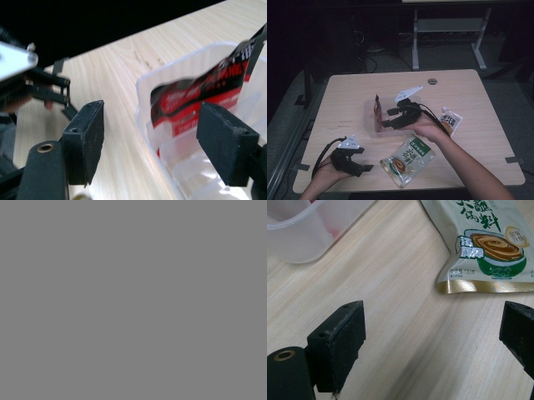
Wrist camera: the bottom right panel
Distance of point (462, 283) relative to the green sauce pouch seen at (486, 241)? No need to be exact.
5 centimeters
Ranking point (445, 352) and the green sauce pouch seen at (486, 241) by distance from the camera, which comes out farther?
the green sauce pouch seen at (486, 241)
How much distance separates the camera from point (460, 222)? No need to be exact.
16 centimeters
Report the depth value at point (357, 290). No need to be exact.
15 centimeters
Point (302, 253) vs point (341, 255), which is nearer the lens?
point (302, 253)
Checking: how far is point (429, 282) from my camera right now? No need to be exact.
16 centimeters
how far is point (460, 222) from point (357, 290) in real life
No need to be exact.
11 centimeters
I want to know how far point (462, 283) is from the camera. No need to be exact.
15 centimeters
